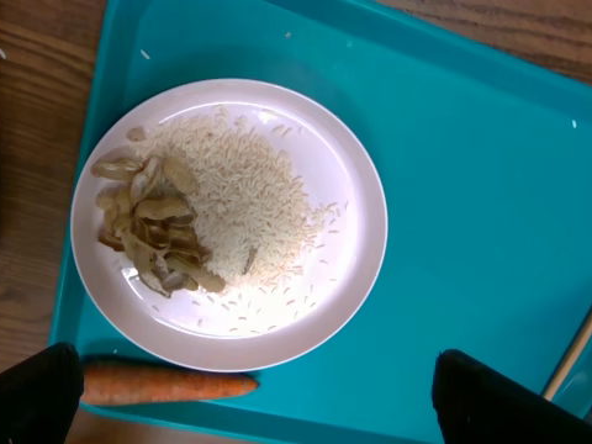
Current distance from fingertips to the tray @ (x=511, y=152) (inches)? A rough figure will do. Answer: The tray @ (x=511, y=152) is 9 in away.
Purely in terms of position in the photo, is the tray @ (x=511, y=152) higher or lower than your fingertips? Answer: The tray @ (x=511, y=152) is higher in the photo.
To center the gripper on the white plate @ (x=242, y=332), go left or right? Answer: Left for the white plate @ (x=242, y=332).
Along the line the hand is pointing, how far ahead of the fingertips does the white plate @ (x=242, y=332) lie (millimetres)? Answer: 146 mm more.
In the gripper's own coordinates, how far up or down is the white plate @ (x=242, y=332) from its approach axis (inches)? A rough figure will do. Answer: Move the gripper 5 in down.
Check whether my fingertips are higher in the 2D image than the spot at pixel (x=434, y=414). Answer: Yes.
